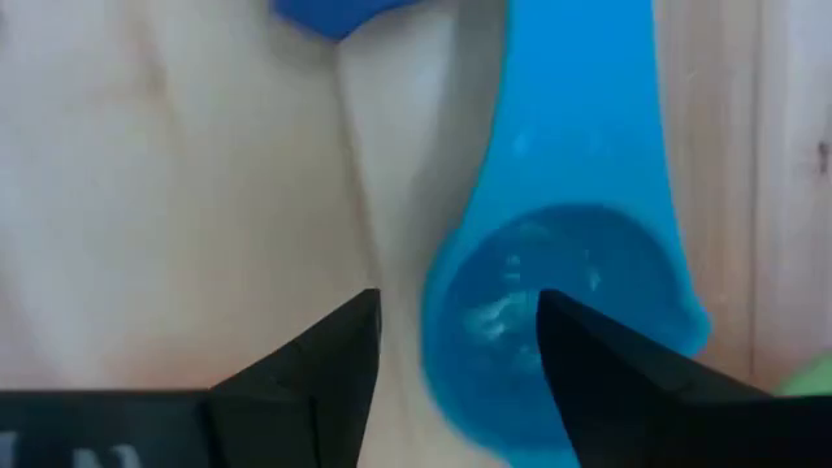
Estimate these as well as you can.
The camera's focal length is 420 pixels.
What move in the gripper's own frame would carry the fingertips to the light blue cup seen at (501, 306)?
9 millimetres right / 0 millimetres up / 1 millimetre forward
